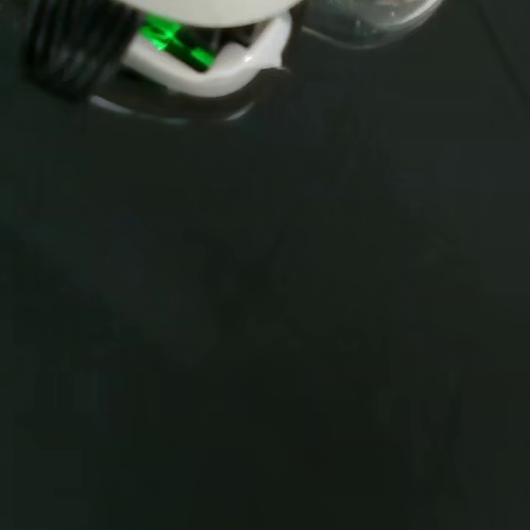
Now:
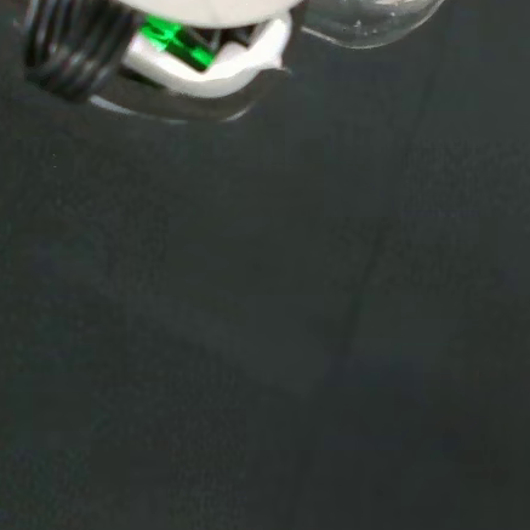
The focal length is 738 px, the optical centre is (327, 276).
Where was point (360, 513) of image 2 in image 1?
[220, 475]
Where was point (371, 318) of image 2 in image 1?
[261, 302]
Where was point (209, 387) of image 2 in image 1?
[109, 338]
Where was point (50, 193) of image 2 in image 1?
out of view
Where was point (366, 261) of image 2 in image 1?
[267, 250]
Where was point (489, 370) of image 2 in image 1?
[348, 367]
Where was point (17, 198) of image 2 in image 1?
out of view
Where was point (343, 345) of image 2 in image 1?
[233, 321]
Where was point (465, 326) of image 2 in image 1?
[336, 325]
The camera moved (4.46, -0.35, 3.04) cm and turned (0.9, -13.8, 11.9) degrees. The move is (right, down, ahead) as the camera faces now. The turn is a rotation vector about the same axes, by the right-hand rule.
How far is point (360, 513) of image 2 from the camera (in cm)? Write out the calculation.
Match in image 1: (220, 475)
Lens distortion: small
Without the rotation = (220, 475) rotated by (-0.9, 13.8, -11.9) degrees = (442, 487)
Shift in x = 442 - 360 = 82 px
Pixels from centre = 442 - 327 = 115 px
Depth = (focal length * move right - pixels from centre * move ahead) / shift = (738 * 4.46 - 115 * 3.04) / 82 = (3291.48 - 349.6) / 82 = 2941.88 / 82 = 35.9 cm
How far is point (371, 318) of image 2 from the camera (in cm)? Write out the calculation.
Match in image 1: (261, 302)
Lens distortion: small
Without the rotation = (261, 302) rotated by (-0.9, 13.8, -11.9) degrees = (447, 308)
Shift in x = 447 - 371 = 76 px
Pixels from centre = 447 - 327 = 120 px
Depth = (focal length * move right - pixels from centre * move ahead) / shift = (738 * 4.46 - 120 * 3.04) / 76 = (3291.48 - 364.8) / 76 = 2926.68 / 76 = 38.5 cm
